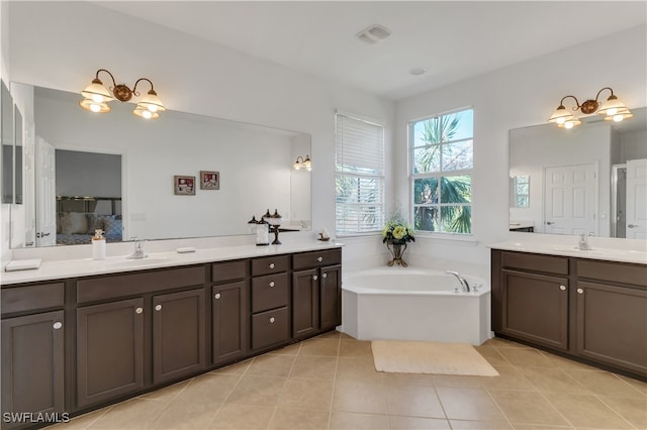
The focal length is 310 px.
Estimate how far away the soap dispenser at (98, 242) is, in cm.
230.1
